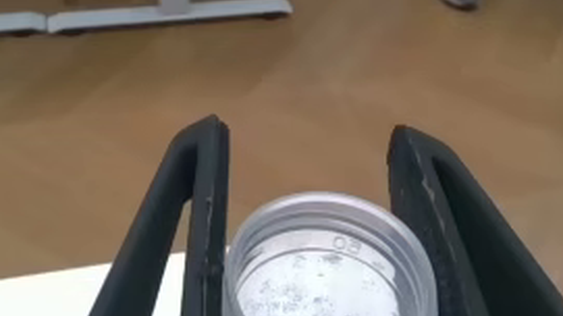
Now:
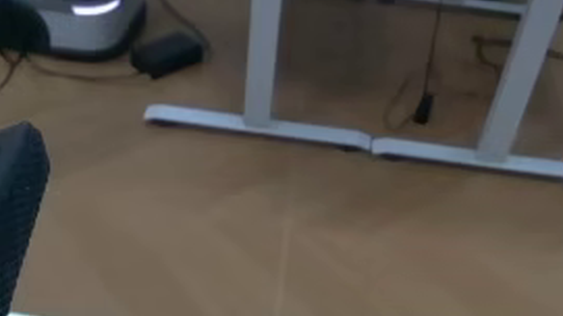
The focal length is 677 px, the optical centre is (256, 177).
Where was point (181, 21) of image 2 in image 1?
out of view
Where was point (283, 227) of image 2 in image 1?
out of view
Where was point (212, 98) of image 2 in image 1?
out of view
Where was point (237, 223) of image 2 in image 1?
out of view
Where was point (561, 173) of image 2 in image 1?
[247, 11]
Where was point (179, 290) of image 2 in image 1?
out of view
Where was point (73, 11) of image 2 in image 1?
out of view
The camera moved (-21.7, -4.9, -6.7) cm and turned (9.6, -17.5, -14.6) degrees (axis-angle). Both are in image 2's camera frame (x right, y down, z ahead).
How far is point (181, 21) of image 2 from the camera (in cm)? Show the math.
In image 1: out of view, so can't triangulate
Depth by eye ≈ 221.8 cm
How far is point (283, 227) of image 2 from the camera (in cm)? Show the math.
In image 1: out of view, so can't triangulate
Depth by eye ≈ 149.8 cm
